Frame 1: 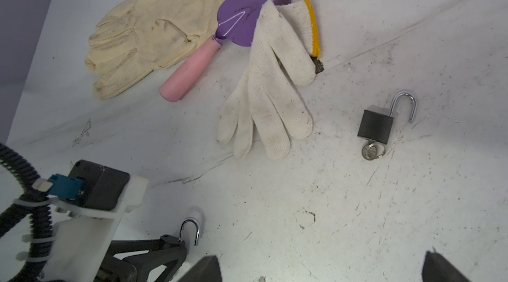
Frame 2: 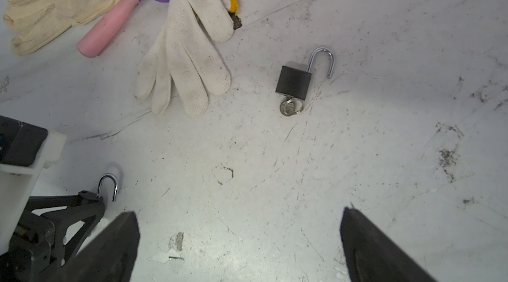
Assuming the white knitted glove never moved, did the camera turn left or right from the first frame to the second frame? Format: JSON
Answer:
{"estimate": "right"}
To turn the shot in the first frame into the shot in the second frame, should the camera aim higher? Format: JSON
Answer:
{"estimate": "no"}
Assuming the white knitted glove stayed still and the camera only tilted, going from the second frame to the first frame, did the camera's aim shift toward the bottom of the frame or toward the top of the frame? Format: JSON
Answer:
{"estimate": "toward the top of the frame"}
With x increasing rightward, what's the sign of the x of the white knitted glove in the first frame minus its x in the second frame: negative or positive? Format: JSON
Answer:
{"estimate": "positive"}
